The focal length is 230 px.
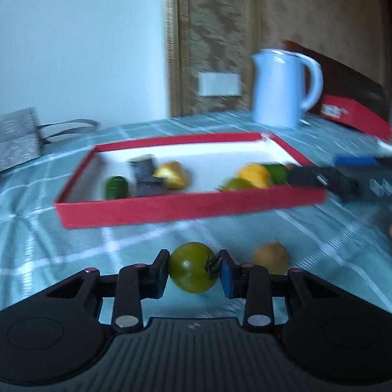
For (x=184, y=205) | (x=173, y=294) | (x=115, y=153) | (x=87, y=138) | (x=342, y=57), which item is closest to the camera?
(x=173, y=294)

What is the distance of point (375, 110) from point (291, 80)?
1.713 meters

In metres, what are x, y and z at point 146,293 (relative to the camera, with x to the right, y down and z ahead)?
(-0.023, 0.045, 0.095)

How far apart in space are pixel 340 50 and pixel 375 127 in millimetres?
963

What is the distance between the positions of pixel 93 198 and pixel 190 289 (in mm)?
195

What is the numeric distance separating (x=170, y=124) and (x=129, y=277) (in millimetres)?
576

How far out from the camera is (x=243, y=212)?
0.239 m

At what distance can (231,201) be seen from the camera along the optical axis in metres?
0.227

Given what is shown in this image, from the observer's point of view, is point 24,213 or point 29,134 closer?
point 24,213

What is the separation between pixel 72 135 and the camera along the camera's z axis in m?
0.558

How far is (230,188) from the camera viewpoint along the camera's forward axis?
23.4cm

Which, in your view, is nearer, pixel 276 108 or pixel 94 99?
pixel 276 108

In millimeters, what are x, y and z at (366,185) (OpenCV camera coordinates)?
(100, -7, 104)

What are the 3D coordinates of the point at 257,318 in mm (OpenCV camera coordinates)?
(19, 38, 61)

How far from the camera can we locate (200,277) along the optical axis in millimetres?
128

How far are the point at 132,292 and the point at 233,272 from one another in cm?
4.8

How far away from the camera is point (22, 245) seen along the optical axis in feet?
0.617

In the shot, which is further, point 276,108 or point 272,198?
point 276,108

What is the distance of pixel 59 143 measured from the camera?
0.498m

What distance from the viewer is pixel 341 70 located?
1.102 metres

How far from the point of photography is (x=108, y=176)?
1.062ft

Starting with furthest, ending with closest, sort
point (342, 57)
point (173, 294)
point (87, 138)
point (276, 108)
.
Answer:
point (342, 57) > point (276, 108) > point (87, 138) > point (173, 294)

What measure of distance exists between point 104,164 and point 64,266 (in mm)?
223
